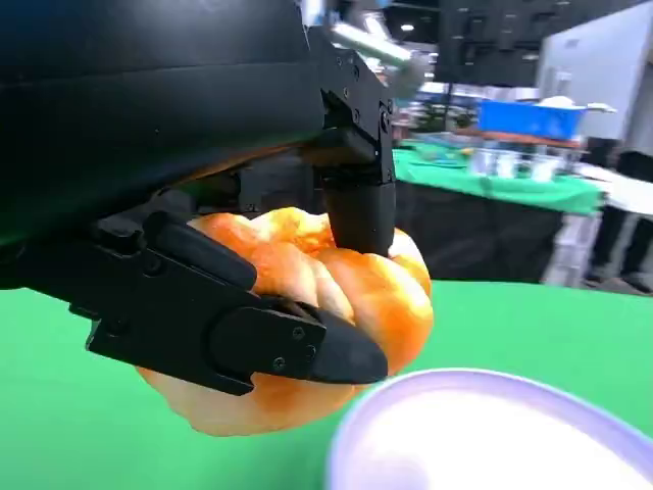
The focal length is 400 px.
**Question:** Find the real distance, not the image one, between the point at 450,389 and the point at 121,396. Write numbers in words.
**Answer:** twenty-two centimetres

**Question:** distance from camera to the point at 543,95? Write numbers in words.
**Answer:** one hundred fifty centimetres

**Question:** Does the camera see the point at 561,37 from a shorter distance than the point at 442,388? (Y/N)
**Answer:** N

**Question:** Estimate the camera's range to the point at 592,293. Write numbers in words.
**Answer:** fifty-two centimetres

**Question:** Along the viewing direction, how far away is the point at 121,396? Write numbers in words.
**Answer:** twenty-seven centimetres

